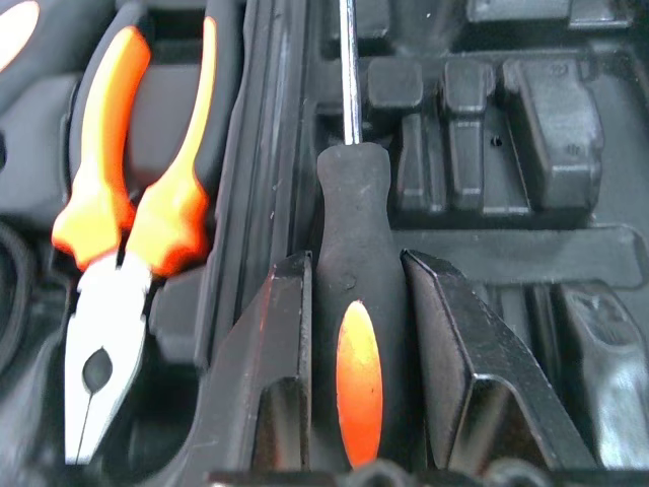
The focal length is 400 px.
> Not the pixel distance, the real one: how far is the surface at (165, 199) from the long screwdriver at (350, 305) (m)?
0.062 m
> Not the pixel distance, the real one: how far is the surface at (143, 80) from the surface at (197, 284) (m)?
0.079 m
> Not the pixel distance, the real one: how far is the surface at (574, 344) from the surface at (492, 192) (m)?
0.045 m
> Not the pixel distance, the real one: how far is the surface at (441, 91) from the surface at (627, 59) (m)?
0.072 m
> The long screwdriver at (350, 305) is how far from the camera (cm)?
7.6 cm
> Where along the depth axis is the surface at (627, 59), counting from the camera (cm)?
13.5 cm
